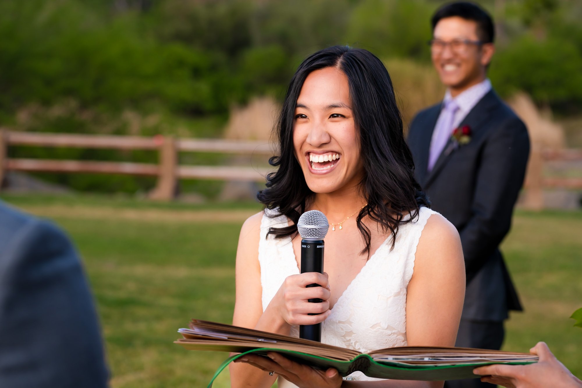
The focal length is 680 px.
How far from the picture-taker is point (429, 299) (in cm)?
238

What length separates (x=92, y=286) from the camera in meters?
8.29

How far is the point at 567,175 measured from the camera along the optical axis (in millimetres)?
19969

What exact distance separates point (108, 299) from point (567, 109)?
3424 centimetres

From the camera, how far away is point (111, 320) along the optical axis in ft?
23.4

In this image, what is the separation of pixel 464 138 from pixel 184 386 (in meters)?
3.04

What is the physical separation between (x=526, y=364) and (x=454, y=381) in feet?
6.62

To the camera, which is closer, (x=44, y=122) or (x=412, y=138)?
(x=412, y=138)

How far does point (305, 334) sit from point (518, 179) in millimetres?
2477

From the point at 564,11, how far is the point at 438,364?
140 feet

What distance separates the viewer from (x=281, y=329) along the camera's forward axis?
88.3 inches

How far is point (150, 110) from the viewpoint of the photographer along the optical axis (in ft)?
76.5

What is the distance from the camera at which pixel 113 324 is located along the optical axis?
7023 millimetres

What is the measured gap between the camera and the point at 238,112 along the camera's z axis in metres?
22.8

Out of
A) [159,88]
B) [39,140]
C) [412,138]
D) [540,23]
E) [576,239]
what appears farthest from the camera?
[540,23]

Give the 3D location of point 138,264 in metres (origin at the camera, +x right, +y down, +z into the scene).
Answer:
(-2.19, 1.01, 9.73)

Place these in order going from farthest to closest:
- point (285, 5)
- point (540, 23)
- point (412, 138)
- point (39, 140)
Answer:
point (285, 5) > point (540, 23) > point (39, 140) > point (412, 138)

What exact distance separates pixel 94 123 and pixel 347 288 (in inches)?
796

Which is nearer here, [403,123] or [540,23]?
[403,123]

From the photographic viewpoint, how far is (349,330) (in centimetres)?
246

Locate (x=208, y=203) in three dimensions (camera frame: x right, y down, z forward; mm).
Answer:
(-1910, 213, 15727)

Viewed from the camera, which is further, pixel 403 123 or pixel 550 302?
pixel 550 302

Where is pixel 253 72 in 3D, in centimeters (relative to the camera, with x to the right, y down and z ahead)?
(-231, -741, 4116)
